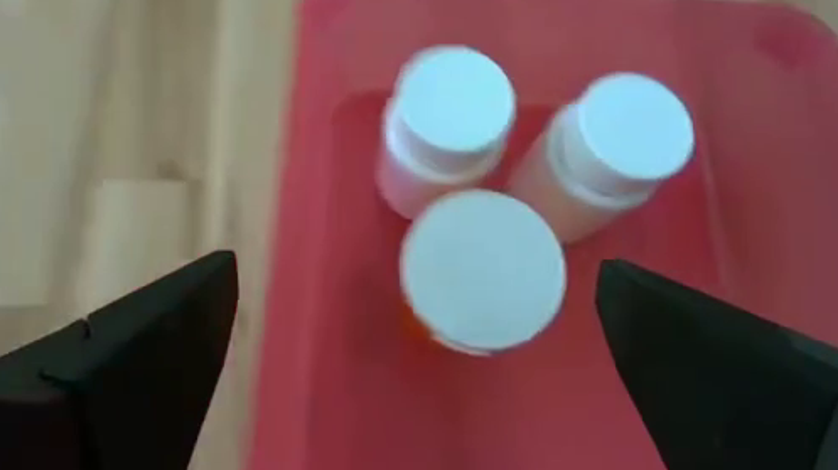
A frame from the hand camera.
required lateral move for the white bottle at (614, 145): Right
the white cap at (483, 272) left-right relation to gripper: Right
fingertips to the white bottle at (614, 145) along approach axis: 3 in
